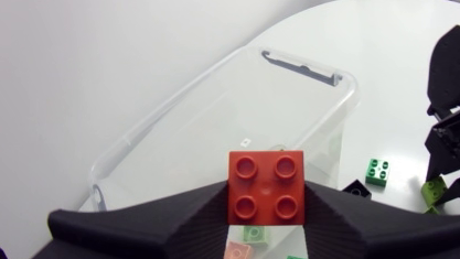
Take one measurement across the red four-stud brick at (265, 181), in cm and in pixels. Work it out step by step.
True size ≈ 3.1 cm
Endpoints: (265, 150), (265, 225)
Size in pixels = 225 - 150 = 75 px
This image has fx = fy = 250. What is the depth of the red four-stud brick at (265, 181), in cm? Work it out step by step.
Depth = focal length · true size / size in pixels = 250 · 3.1 / 75 = 10.3 cm
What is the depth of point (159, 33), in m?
0.543
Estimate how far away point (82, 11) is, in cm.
38.2
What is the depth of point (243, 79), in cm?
34.7
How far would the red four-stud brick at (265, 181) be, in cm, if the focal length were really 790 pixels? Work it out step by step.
Depth = focal length · true size / size in pixels = 790 · 3.1 / 75 = 32.7 cm
